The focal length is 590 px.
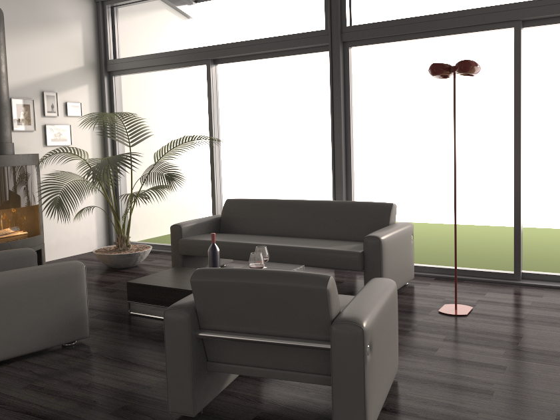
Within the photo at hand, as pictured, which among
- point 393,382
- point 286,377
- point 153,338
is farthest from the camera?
point 153,338

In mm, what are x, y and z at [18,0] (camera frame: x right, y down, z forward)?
(-2830, -2258, 6241)

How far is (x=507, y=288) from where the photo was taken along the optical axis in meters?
4.97

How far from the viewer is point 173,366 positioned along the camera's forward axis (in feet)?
8.91

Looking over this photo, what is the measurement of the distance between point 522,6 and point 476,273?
2293 millimetres

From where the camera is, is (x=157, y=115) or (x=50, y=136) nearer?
(x=50, y=136)

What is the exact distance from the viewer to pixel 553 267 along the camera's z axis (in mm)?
5680

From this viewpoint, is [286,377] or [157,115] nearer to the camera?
[286,377]

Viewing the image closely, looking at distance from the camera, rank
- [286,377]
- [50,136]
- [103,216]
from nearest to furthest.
[286,377]
[50,136]
[103,216]

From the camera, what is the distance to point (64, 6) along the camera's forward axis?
677 centimetres

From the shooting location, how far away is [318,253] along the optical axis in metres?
4.72

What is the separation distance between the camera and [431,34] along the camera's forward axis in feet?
17.3

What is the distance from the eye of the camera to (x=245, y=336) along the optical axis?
2.64m

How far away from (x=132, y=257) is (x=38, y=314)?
246cm

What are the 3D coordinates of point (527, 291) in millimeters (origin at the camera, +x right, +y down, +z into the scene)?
(2001, 661, 4847)

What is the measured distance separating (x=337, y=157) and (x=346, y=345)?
3.55 meters

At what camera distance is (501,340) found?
12.2ft

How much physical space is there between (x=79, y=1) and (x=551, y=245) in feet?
20.4

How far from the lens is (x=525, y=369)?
3.26m

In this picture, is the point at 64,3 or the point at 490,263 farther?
the point at 64,3

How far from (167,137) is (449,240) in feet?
13.5

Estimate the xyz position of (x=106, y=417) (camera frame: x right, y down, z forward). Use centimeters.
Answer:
(-83, 98, 281)

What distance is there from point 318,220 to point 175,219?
371 cm
